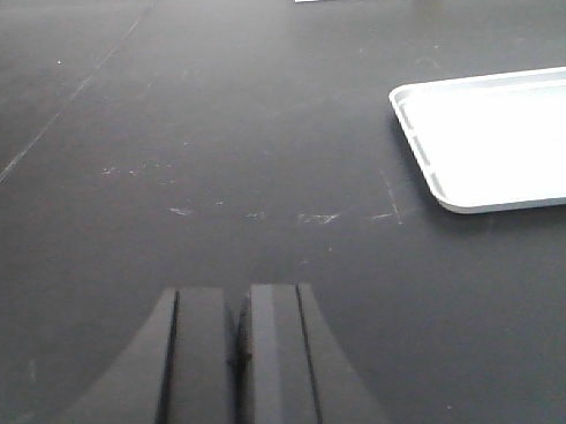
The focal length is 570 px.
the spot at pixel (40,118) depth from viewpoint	0.471 m.
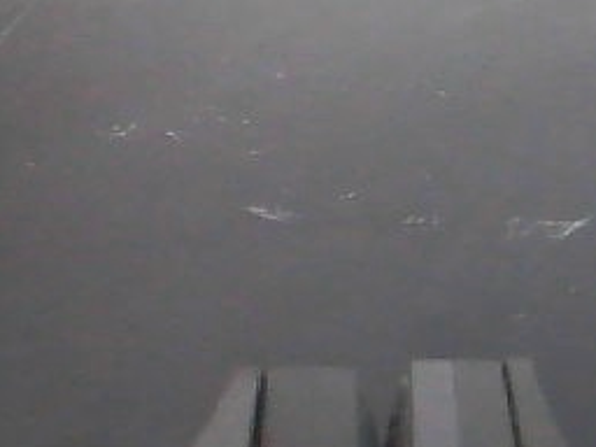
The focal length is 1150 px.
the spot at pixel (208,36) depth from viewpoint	0.454 m.
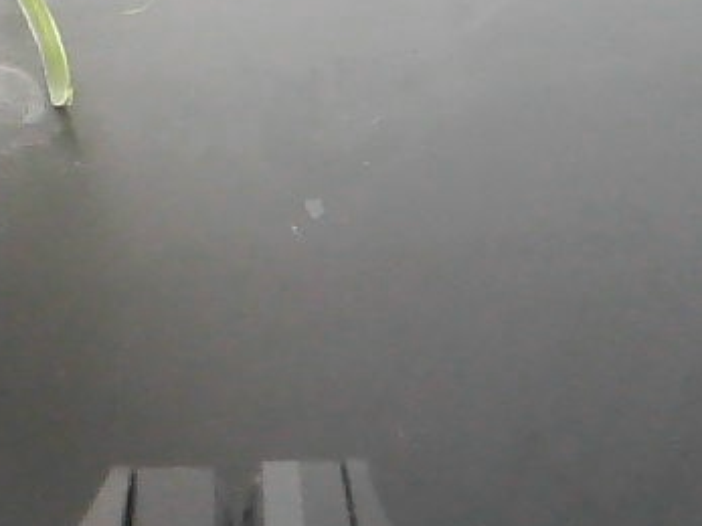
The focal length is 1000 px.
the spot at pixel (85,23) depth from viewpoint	0.601 m.
